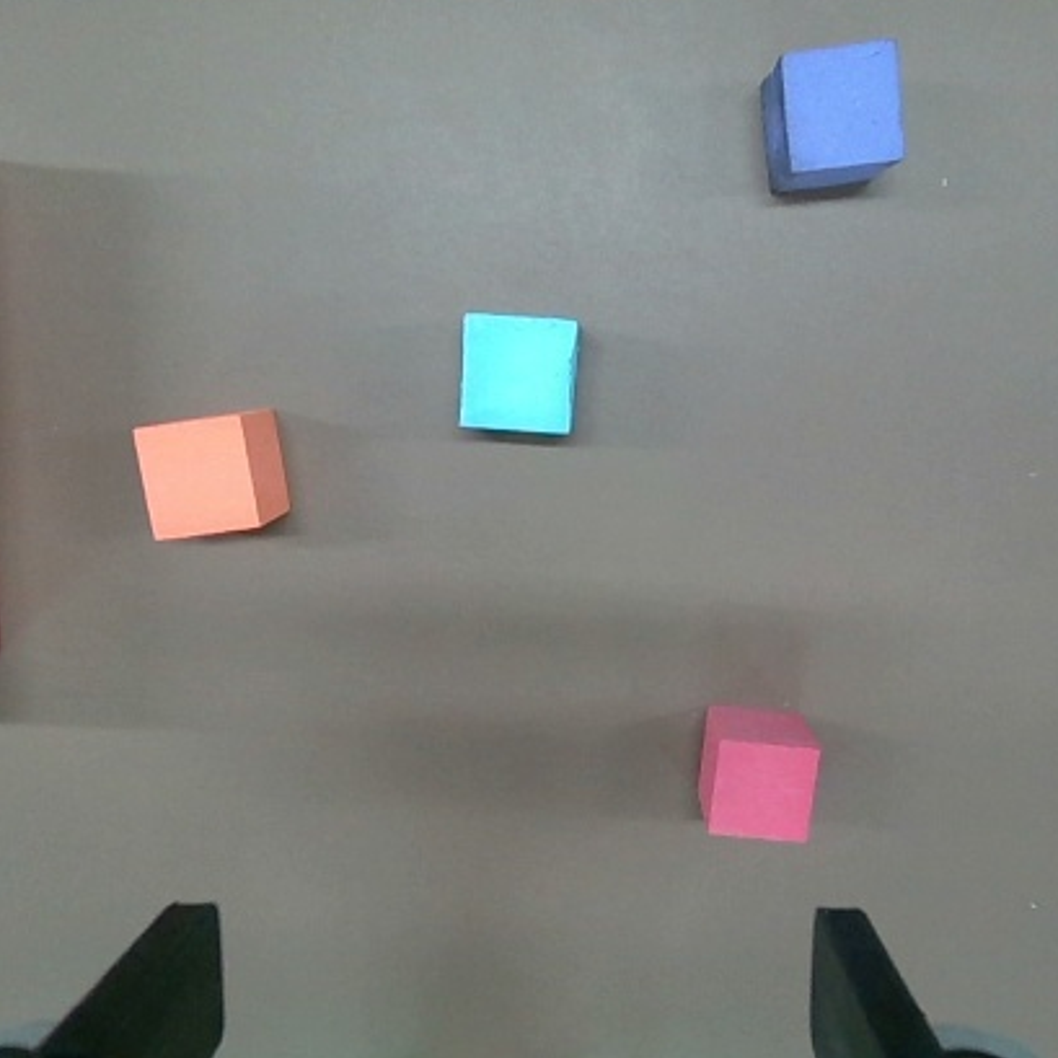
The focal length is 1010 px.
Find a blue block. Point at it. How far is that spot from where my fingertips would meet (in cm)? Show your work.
Where the fingertips would meet: pixel (522, 930), depth ≈ 16.4 cm
Blue block: pixel (831, 107), depth ≈ 50.5 cm
Forward = object depth - fingertip depth = 50.5 - 16.4 = 34.1 cm
Right of the fingertips ≈ 13.5 cm
Down from the fingertips ≈ -28.7 cm
Straight-line distance = √(forward² + right² + down²) = √(34.1² + 13.5² + (-28.7)²) = 46.6 cm
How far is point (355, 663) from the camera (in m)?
0.624
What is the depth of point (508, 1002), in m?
0.669
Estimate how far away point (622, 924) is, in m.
0.658
